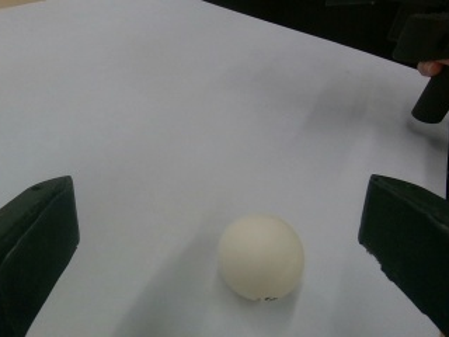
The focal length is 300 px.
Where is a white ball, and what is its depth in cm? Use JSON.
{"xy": [261, 253], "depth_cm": 13.1}
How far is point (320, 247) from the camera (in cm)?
17.5
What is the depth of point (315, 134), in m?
0.26
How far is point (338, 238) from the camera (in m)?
0.18
